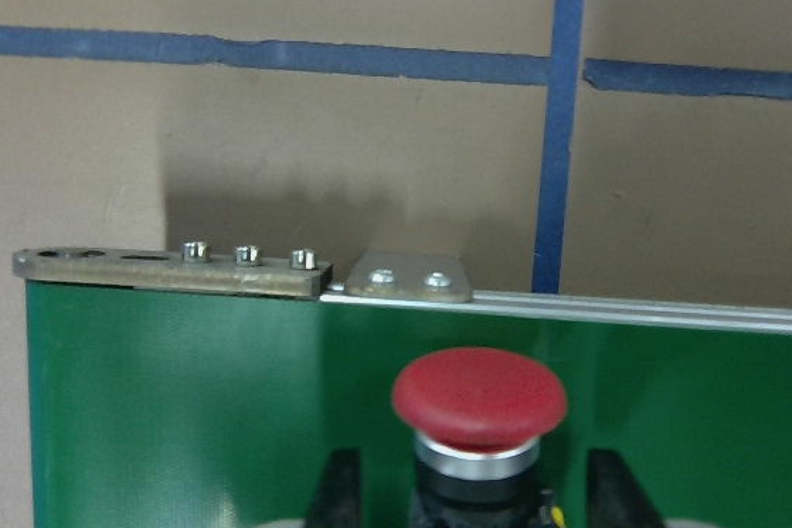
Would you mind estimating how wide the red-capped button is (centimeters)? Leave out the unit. 4.1
